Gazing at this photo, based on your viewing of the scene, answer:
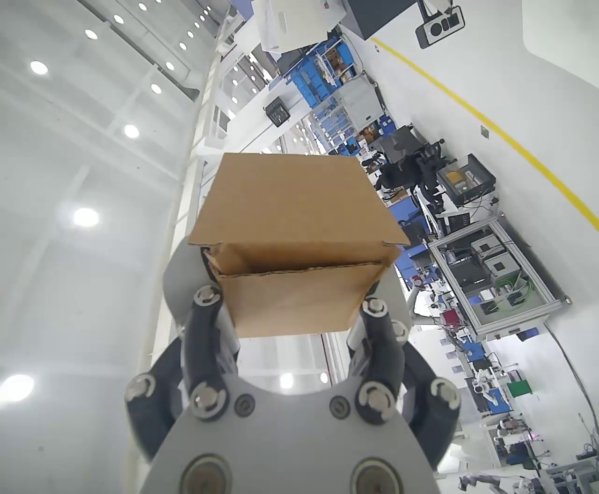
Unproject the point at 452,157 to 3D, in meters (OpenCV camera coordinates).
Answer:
(2.316, -1.335, 3.122)

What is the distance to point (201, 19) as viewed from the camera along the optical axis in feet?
28.156

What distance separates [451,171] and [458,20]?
3004 mm

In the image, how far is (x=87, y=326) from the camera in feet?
13.687

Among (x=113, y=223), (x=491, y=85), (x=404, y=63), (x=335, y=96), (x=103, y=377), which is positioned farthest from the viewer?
(x=335, y=96)

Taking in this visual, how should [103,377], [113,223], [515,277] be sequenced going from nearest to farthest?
[515,277], [103,377], [113,223]

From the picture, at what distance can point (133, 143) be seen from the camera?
6212 mm

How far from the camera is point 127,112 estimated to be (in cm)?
627.4

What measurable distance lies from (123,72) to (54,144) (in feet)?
11.934

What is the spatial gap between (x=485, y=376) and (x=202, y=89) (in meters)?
13.562

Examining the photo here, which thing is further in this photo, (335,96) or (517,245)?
(335,96)

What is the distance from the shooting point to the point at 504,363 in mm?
5659

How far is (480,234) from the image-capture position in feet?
8.756

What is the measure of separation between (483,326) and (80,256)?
685.0cm

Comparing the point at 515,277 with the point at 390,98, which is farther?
the point at 390,98

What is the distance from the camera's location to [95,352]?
13.565 feet

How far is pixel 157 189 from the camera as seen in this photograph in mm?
6371

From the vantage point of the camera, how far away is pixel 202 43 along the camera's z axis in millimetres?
8781

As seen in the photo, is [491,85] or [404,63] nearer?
[491,85]

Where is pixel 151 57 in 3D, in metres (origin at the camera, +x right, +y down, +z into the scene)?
(-4.892, -6.672, 7.226)

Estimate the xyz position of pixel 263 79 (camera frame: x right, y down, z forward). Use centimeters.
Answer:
(-109.9, -647.8, 827.7)

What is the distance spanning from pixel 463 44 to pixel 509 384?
7170mm

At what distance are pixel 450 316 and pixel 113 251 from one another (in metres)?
6.535
